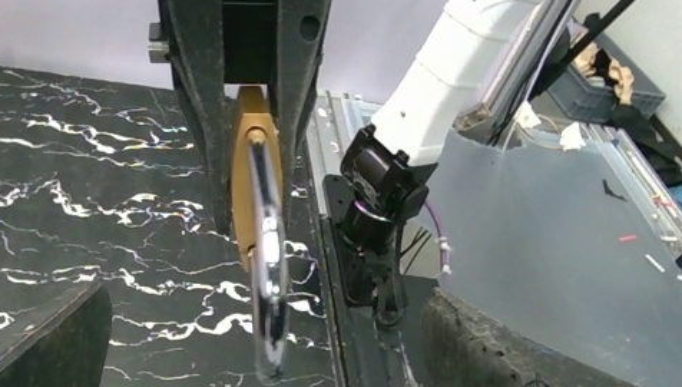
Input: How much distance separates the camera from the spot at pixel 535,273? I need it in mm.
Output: around 782 mm
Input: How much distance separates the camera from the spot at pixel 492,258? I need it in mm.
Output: around 778 mm
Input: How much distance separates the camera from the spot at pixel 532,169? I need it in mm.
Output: around 950 mm
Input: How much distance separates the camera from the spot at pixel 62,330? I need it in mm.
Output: around 108 mm
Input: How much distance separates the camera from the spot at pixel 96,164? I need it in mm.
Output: around 686 mm
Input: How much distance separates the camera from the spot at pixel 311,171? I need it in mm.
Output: around 797 mm
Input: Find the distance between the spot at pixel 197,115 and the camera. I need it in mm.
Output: around 245 mm
